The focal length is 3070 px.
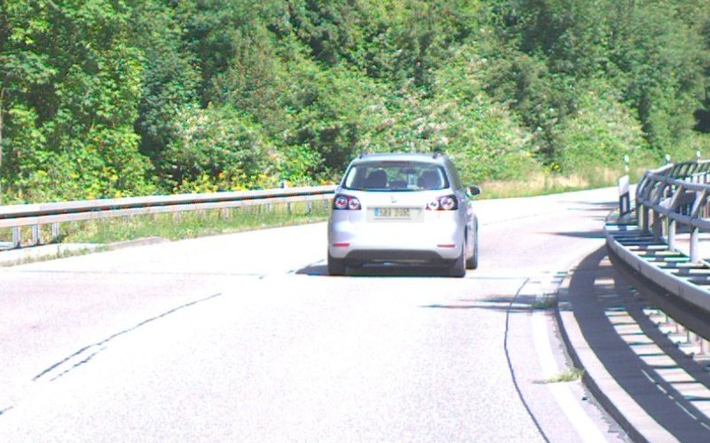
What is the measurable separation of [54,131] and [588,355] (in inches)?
1412

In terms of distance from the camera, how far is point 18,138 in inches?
2225

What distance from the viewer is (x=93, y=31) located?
196 feet

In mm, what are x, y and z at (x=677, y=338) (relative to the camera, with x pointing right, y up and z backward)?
(2384, -859, -22758)

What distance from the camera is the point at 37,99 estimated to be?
187 feet

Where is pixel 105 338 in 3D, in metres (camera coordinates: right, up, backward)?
(-1.94, -0.90, -23.77)

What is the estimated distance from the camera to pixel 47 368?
67.5 ft

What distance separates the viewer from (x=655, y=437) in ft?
52.4

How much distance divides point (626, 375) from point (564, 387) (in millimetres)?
403

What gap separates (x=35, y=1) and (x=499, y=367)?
36897 mm

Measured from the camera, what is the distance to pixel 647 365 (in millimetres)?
20073

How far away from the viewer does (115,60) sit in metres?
59.7

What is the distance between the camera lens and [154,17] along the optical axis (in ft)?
207

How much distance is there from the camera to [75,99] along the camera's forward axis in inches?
2311

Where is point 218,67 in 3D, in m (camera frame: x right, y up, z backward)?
(-3.34, 3.73, -74.79)
